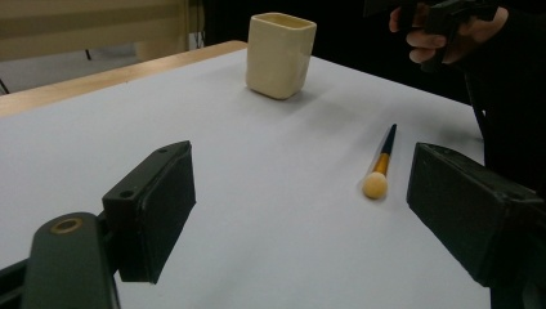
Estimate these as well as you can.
Of point (25, 191) and point (53, 140), the one farther from the camera is point (53, 140).
Comparing how far point (277, 77) and point (48, 36) are from the camera, the nearer is point (277, 77).
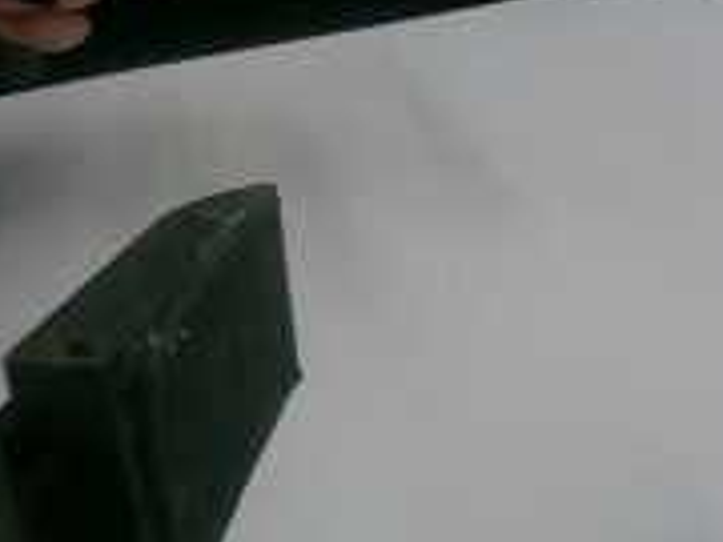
Of point (82, 519) and point (684, 110), the one farther from the camera is point (684, 110).
Comparing how far point (688, 94) and point (226, 355) are from the camera, the nearer is point (226, 355).
